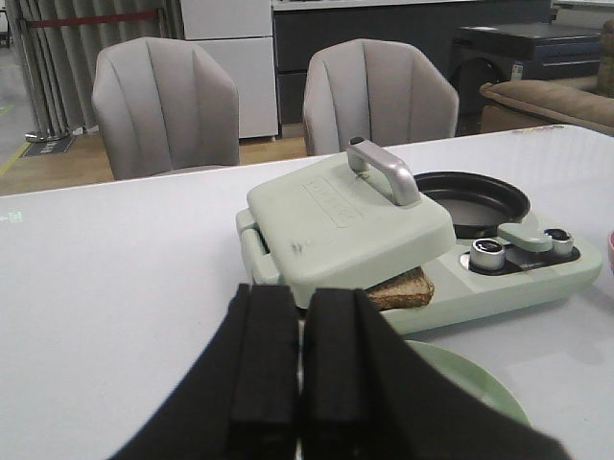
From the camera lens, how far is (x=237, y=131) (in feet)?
5.770

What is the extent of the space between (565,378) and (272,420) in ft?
1.466

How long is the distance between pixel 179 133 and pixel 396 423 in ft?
5.874

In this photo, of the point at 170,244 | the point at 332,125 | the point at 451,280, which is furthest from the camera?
the point at 332,125

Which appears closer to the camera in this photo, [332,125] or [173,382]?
[173,382]

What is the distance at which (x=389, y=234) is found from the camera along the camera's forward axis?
1.385 ft

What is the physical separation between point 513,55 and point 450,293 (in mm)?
1948

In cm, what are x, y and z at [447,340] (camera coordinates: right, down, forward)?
(14.1, 13.3, 47.7)

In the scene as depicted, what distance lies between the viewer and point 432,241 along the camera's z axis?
0.419 m

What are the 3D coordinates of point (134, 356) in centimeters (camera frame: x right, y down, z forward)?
(-17.1, 14.7, 47.0)

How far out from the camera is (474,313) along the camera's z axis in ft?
1.528

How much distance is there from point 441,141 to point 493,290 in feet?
2.096

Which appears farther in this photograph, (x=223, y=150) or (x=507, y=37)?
(x=507, y=37)

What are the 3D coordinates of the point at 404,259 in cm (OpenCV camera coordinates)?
(8.5, 4.5, 41.6)

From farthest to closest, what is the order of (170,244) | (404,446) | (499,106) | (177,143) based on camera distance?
(499,106), (177,143), (170,244), (404,446)

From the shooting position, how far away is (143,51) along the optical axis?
1676 millimetres

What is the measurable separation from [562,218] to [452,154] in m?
0.304

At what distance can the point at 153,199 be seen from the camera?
81.4 centimetres

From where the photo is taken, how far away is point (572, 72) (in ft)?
6.734

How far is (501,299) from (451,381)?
0.428 m

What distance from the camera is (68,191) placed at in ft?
2.829

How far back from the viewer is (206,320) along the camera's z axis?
0.517 m
